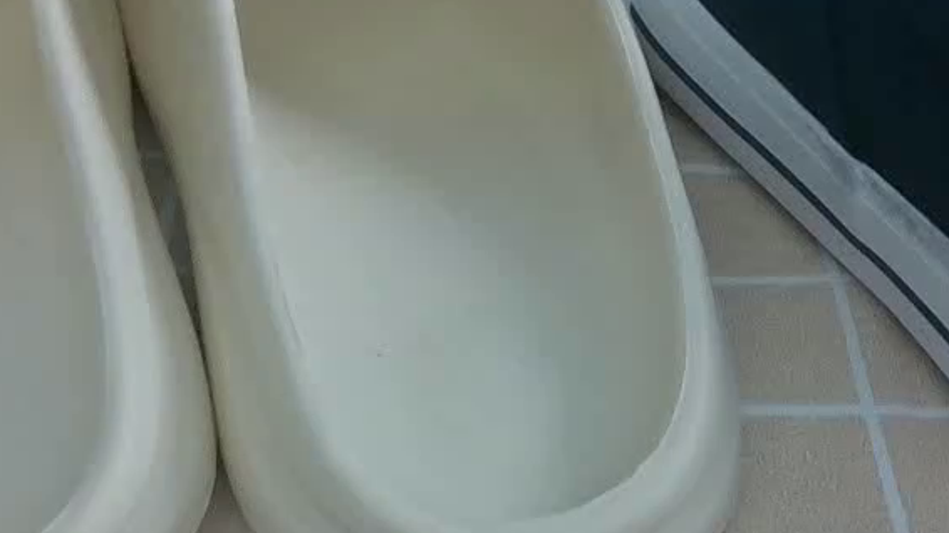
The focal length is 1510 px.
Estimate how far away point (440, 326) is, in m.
0.382
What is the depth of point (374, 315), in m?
0.380
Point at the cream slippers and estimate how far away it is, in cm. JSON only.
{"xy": [443, 295], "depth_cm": 38.9}
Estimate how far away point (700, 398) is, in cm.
35.1
